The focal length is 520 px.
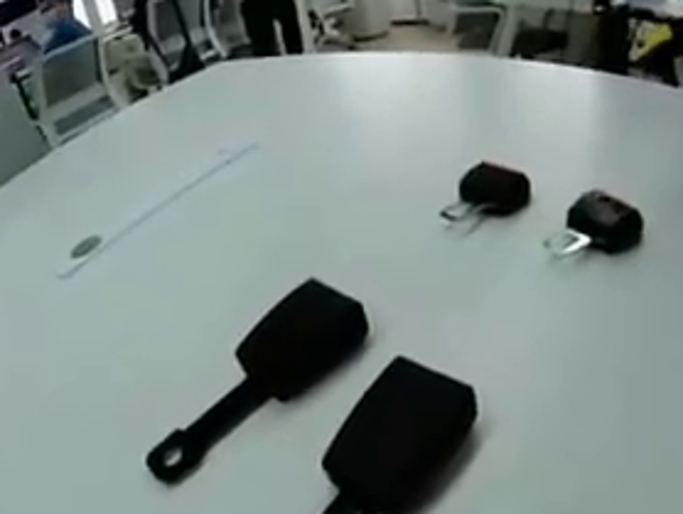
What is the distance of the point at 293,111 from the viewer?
28.59 inches

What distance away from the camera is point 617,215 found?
35.6cm

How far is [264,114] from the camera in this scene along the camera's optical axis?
0.75 m

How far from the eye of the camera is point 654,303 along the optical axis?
30.8 centimetres

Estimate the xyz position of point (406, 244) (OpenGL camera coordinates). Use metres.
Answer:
(0.051, 0.010, -0.409)

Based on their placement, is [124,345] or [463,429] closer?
[463,429]

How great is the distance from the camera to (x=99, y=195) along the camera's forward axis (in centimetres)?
64.7

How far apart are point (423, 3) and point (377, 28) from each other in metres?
0.51

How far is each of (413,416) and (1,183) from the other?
1.05 meters

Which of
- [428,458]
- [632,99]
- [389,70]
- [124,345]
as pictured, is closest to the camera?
[428,458]

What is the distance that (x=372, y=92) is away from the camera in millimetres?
739

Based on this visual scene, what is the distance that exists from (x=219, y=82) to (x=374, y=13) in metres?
3.64

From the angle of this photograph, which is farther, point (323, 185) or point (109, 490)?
point (323, 185)

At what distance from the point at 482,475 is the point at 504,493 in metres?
0.01

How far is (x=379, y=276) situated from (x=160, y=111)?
0.71 metres

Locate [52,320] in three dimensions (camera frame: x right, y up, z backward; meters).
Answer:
(-0.266, -0.049, -0.427)

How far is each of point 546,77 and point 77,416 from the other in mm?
726

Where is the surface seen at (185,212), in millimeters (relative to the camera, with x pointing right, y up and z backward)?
(-164, 50, -535)

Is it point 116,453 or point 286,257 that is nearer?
point 116,453

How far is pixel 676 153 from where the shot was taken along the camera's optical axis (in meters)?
0.47

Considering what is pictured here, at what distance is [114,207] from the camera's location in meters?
0.59

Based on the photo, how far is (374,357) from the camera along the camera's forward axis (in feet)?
1.04

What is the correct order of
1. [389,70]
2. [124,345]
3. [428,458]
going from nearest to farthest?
[428,458], [124,345], [389,70]
